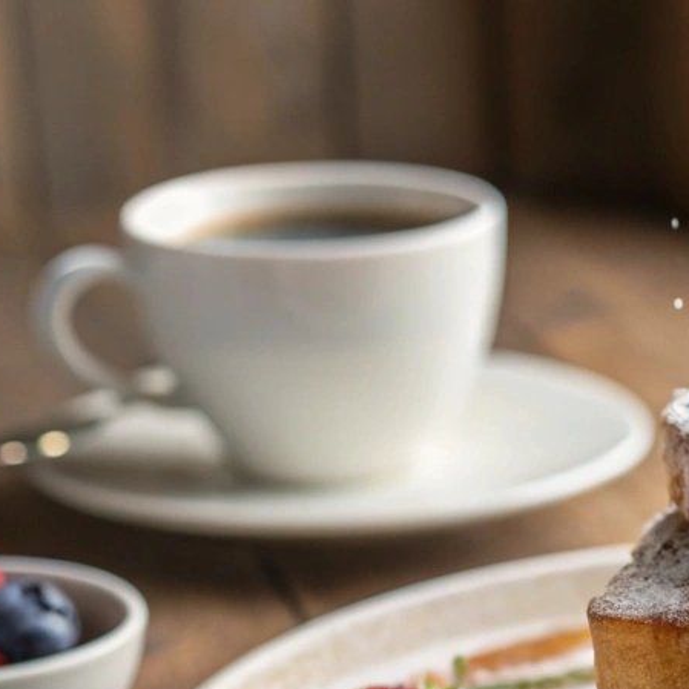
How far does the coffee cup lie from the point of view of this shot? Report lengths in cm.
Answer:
Around 74.0cm
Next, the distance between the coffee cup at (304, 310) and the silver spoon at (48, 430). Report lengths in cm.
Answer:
Around 9.1cm
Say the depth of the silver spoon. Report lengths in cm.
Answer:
Around 78.5cm
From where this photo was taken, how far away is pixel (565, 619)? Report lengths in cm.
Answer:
Around 67.9cm
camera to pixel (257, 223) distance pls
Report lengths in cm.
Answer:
Around 80.2cm
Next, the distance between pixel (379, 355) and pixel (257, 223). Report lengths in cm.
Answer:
Around 7.4cm
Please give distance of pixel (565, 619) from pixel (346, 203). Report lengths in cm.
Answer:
Around 18.7cm
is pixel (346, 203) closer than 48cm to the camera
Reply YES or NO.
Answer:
NO
